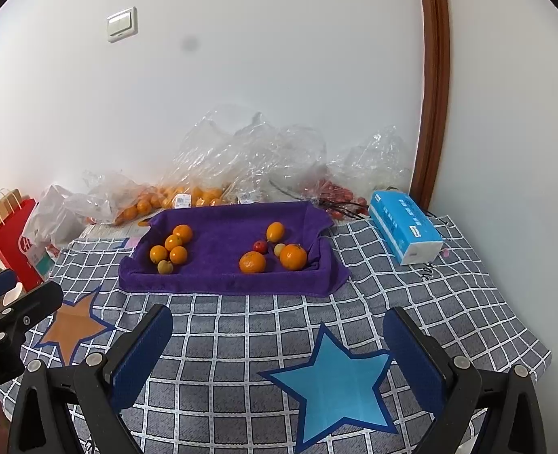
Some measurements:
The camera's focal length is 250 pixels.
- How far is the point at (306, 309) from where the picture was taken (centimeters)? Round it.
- 34 cm
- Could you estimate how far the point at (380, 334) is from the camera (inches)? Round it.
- 11 in
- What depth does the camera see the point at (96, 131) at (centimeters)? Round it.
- 53 cm
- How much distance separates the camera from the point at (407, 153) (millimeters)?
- 631 mm
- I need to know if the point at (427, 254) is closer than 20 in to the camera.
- Yes
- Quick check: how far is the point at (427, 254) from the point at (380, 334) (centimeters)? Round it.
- 19 cm
